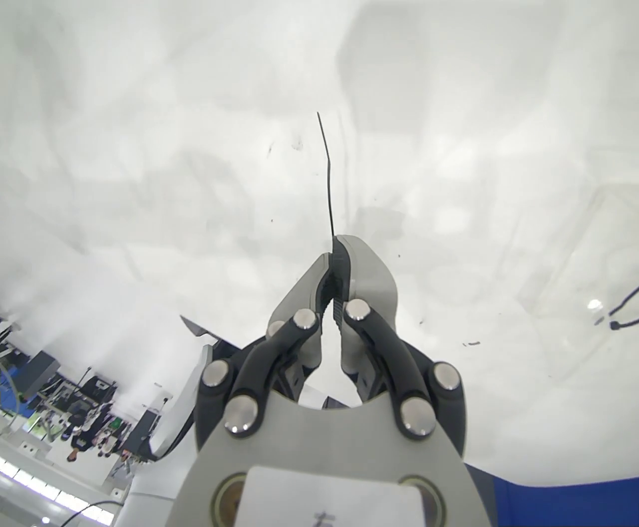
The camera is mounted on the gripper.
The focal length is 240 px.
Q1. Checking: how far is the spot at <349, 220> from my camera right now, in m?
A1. 0.133

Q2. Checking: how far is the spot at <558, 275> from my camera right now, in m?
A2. 0.123

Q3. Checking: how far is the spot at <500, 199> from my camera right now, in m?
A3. 0.107

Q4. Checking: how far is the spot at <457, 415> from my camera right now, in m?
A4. 0.059

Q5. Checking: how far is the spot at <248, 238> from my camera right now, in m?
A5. 0.160

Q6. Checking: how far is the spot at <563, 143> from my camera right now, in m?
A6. 0.089

